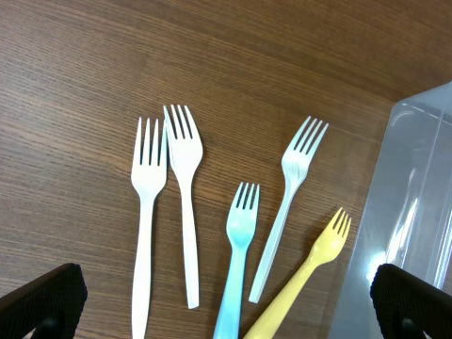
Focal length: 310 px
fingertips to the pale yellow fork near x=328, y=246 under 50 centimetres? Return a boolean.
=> True
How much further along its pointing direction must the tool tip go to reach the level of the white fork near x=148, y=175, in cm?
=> 14.5 centimetres.
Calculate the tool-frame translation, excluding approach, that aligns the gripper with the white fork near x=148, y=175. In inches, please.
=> Left by 2.6 inches and down by 1.5 inches.
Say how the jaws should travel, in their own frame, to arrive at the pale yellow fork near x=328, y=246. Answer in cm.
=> Right by 8.7 centimetres, down by 10.8 centimetres and forward by 14.4 centimetres.
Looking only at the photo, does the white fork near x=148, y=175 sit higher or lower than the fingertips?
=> Higher.
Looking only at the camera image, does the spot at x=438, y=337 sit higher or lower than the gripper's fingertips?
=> Lower.
